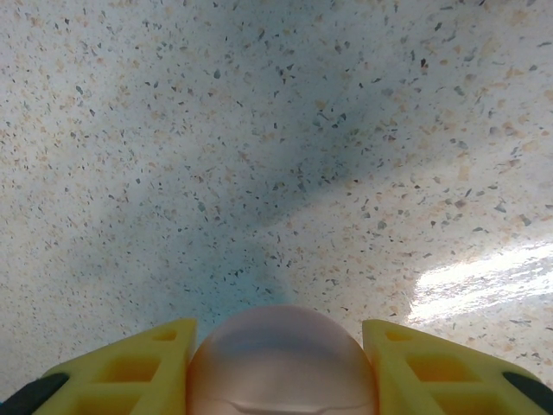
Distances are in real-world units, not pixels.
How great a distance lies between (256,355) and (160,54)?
0.127m

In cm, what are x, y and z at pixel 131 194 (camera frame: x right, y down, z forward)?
(-7.9, -0.9, 18.3)

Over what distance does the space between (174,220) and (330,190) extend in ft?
0.284

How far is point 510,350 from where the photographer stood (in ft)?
0.447

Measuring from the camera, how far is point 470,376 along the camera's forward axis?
0.217ft

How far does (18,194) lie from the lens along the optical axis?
22.3 cm

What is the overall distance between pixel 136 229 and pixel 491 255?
0.571 feet

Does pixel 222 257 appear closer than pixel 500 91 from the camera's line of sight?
No

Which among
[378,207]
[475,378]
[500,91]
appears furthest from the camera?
[378,207]

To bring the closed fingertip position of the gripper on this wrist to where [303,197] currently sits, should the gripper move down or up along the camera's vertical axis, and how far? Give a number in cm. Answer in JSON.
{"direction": "up", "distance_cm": 4.0}

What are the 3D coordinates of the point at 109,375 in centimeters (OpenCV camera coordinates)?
(-3.5, 3.5, 7.0)

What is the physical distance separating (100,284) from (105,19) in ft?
0.541

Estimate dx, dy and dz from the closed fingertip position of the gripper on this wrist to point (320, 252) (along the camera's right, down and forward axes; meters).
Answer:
(0.018, -0.016, 0.059)

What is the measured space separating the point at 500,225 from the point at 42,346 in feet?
1.210

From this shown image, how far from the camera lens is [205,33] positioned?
0.131 m

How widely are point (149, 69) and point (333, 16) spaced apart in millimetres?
83

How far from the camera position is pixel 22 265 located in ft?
0.856

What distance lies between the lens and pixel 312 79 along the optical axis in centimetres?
12.3

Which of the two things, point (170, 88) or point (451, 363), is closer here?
point (451, 363)

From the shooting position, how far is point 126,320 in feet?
0.770

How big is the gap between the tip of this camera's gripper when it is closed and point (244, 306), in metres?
0.095

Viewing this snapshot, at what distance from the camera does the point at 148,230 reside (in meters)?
0.189

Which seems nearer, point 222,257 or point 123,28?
point 123,28

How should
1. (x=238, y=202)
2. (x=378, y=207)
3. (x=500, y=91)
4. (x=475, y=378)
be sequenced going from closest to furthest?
(x=475, y=378)
(x=500, y=91)
(x=378, y=207)
(x=238, y=202)

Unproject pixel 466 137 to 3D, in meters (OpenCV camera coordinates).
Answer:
(0.063, -0.025, 0.112)

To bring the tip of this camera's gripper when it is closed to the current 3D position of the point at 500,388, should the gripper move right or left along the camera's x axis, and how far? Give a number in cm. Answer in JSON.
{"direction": "right", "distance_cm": 3.7}

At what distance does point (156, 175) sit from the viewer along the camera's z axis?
0.170 metres
